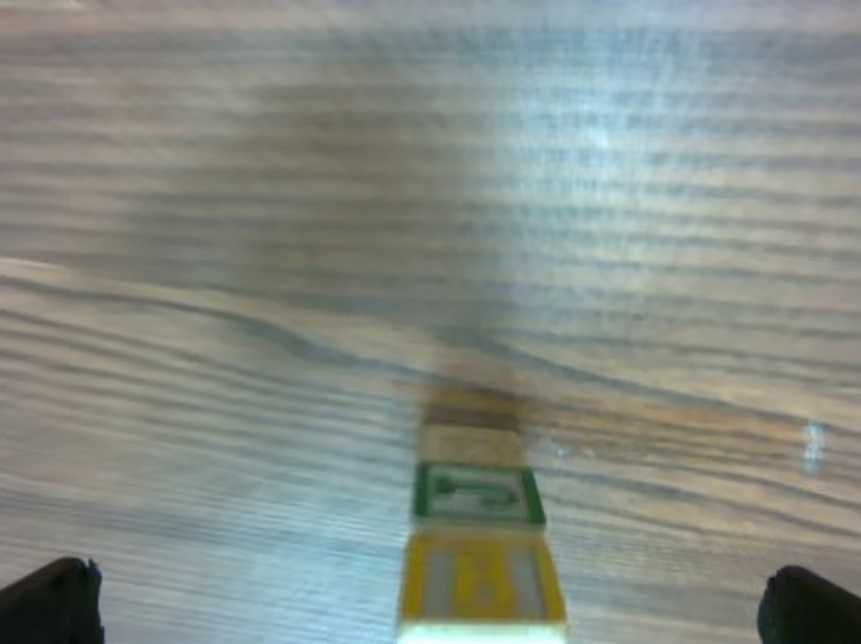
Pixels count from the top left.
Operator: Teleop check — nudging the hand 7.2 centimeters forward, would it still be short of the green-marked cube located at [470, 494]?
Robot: no
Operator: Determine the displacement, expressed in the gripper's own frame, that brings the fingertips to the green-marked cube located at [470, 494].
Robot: right 0.5 centimeters / down 2.0 centimeters / forward 5.2 centimeters
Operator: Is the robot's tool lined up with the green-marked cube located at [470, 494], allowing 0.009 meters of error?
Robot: no
